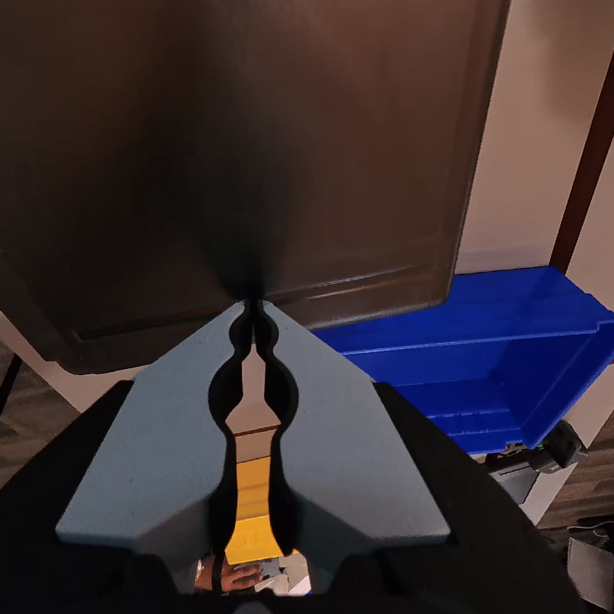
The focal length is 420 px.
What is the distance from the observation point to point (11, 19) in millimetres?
87

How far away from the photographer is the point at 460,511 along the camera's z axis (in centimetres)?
6.9

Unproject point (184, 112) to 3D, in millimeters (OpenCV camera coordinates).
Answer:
(-32, -48, 106)

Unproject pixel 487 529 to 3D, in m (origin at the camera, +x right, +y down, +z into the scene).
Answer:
(0.027, 0.035, 0.067)

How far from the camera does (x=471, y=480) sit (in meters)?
0.07

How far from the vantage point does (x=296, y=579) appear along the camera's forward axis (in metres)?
1.01

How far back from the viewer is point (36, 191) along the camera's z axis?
11.1 centimetres

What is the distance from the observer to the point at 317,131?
11.7cm

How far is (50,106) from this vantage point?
0.323 feet

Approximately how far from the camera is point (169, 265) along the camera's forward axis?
0.442 feet

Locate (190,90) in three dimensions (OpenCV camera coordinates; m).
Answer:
(-0.030, -0.052, 0.103)

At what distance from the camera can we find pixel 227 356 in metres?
0.10

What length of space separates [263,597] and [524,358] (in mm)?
538
